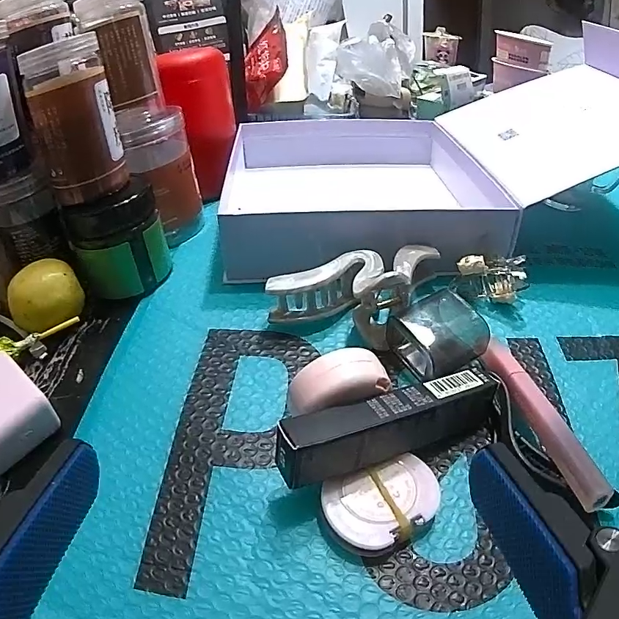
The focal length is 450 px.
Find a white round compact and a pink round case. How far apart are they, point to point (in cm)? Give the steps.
White round compact: at (381, 501), depth ≈ 18.4 cm
Pink round case: at (337, 376), depth ≈ 19.7 cm
Gap across the image ≈ 5.9 cm
Depth gap = 19.7 - 18.4 = 1.3 cm
Total distance = √(gap across the image² + depth gap²) = √(5.9² + 1.3²) = 6.0 cm
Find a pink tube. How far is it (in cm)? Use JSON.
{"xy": [549, 423], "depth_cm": 18.8}
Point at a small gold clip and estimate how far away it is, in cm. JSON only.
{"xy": [495, 275], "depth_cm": 28.7}
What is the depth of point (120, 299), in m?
0.330
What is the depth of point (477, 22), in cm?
303.5
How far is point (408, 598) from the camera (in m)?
0.157
